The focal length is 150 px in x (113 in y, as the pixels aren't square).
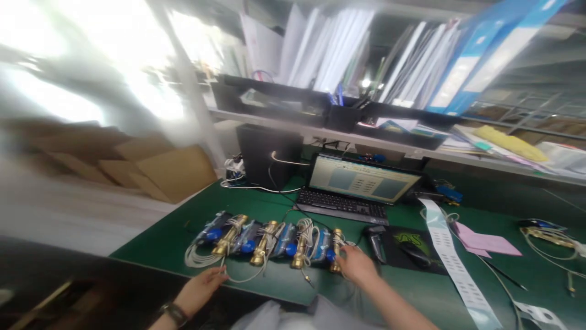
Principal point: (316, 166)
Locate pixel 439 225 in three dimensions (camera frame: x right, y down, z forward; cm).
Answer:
(56.5, 36.3, 66.9)

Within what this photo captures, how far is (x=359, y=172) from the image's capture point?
597 mm

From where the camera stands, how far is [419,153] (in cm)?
47.4

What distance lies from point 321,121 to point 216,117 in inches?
15.23

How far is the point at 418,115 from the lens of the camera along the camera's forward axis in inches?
17.27

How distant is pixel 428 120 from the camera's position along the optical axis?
439mm

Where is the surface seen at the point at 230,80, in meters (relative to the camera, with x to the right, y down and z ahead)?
(-0.243, -0.322, 0.407)

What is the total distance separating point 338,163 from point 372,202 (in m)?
0.35

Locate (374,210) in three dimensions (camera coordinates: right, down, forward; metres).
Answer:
(0.274, 0.281, 0.696)

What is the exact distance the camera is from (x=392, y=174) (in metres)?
0.57

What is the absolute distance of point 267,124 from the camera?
495 mm

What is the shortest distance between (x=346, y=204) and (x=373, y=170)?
10.68 inches

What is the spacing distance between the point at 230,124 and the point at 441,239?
3.532 ft

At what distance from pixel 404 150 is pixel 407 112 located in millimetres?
153

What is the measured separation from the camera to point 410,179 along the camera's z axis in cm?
56.8

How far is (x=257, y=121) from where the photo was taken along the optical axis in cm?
49.4

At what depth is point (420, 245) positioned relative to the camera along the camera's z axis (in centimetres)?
60.3

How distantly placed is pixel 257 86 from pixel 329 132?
27.0cm

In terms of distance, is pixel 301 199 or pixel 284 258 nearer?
pixel 284 258
